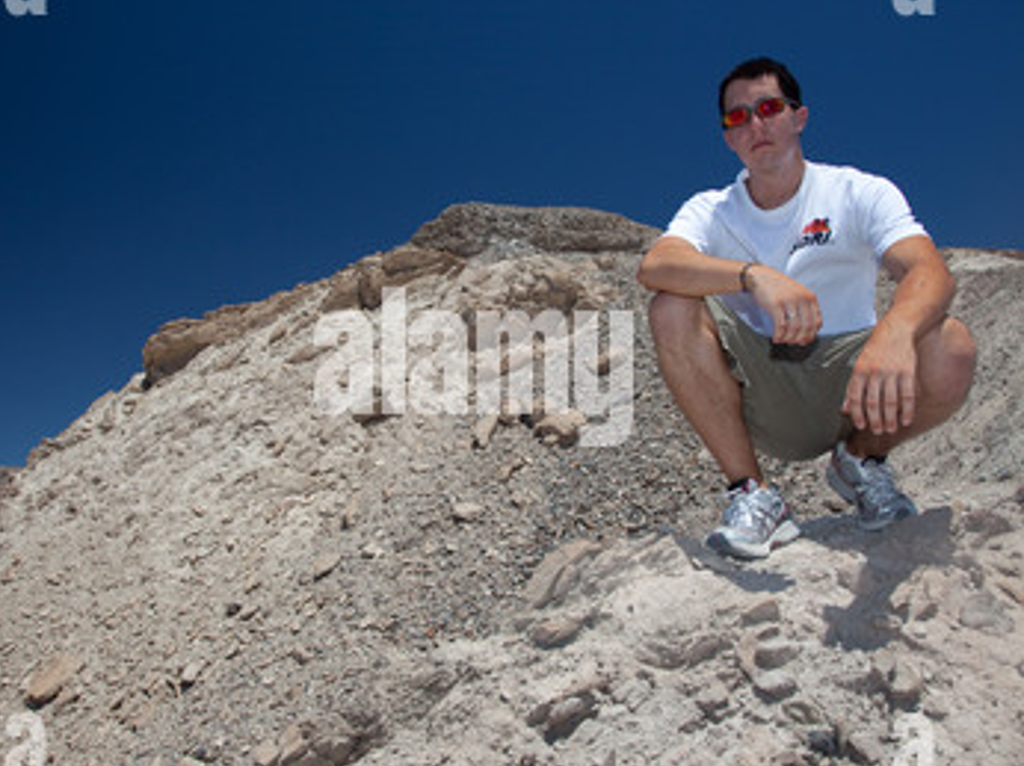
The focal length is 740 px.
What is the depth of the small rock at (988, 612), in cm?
283.2
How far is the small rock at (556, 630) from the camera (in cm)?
334.8
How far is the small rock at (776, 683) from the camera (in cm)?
266.6
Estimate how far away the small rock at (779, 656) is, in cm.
278.5
